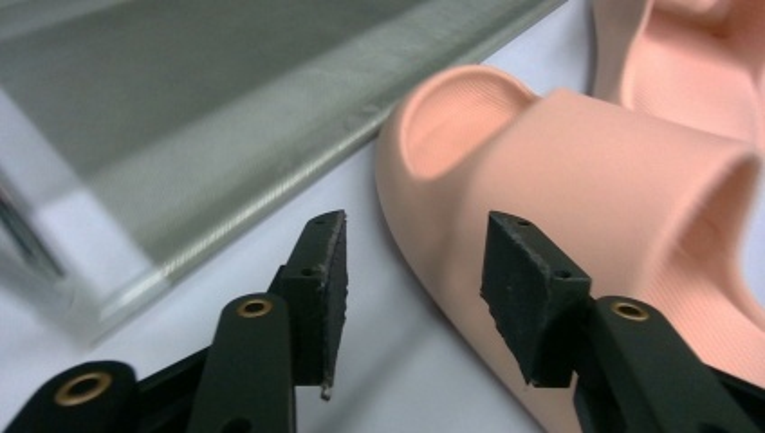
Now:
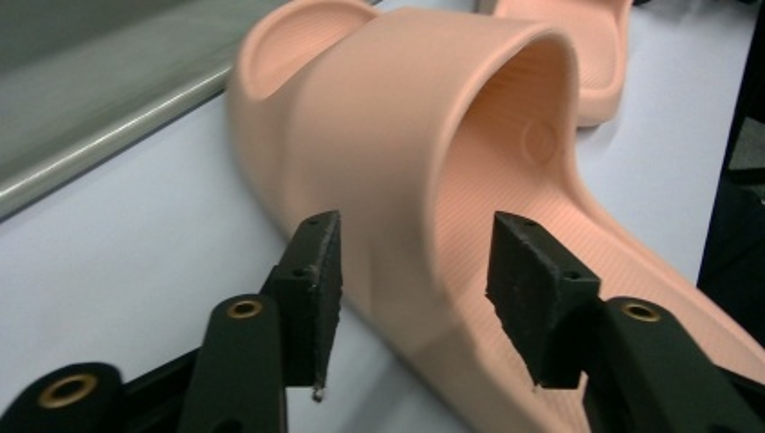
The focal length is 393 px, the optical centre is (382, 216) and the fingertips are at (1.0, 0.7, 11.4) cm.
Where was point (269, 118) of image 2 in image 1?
[435, 201]
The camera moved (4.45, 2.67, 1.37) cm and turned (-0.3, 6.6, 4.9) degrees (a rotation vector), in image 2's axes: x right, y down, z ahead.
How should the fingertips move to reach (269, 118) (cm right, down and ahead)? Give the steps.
Same point in image 1: (435, 201)
Lens distortion: small
Corrected for the turn = (435, 201) rotated by (0.3, -6.6, -4.9) degrees = (388, 197)
Disparity in x = 388 - 269 = 119 px
Pixels from centre = 388 - 382 = 6 px
Depth = (focal length * move right - pixels from centre * move ahead) / disparity = (393 * 4.45 - 6 * 1.37) / 119 = (1748.85 - 8.22) / 119 = 1740.63 / 119 = 14.6 cm
Right of the camera = (x - centre x) * depth / focal length = (269 - 382) * 14.6 / 393 = -4.2 cm
Down from the camera = (y - centre y) * depth / focal length = (118 - 216) * 14.6 / 393 = -3.6 cm
Offset = (right, down, depth) - fingertips = (-4.2, -3.6, 14.6) - (1.0, 0.7, 11.4) = (-5.2, -4.3, 3.2) cm
Is that point where the fingertips would close? no
